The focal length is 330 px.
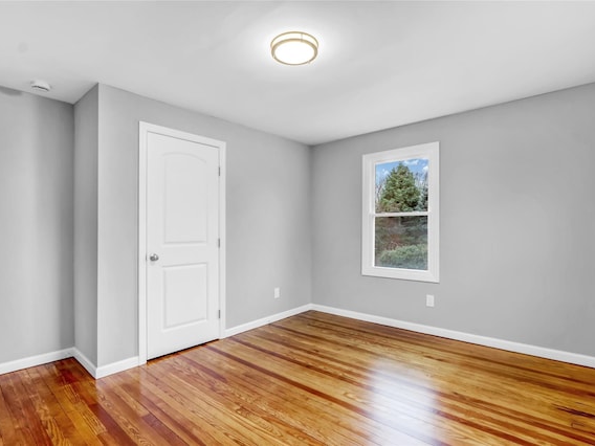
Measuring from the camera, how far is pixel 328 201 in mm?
4864

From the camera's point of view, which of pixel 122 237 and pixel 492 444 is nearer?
pixel 492 444

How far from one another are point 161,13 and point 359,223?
3.25 metres

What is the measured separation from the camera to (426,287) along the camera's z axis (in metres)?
3.84

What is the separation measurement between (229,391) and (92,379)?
3.91 ft

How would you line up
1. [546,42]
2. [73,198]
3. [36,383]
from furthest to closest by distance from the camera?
1. [73,198]
2. [36,383]
3. [546,42]

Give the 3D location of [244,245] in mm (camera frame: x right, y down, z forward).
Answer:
(-640, 275, 4087)

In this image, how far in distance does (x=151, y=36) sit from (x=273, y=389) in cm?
264

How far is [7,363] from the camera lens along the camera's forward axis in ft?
9.72

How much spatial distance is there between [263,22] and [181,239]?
220cm

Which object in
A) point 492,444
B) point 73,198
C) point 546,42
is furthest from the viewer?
point 73,198

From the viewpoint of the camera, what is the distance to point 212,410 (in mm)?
2299

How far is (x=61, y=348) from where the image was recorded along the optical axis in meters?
3.26

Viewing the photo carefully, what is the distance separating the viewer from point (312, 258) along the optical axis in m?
5.03

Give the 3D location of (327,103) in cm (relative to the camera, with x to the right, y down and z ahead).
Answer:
(30, -120, 334)

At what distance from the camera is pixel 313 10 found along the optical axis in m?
1.92

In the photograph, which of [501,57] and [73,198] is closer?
[501,57]

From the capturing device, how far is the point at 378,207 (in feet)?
14.4

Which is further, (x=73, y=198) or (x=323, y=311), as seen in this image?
(x=323, y=311)

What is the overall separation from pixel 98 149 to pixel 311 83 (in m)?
1.89

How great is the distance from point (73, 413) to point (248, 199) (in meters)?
2.58

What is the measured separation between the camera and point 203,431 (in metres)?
2.07

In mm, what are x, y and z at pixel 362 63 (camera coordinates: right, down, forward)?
(499, -1214, 2530)
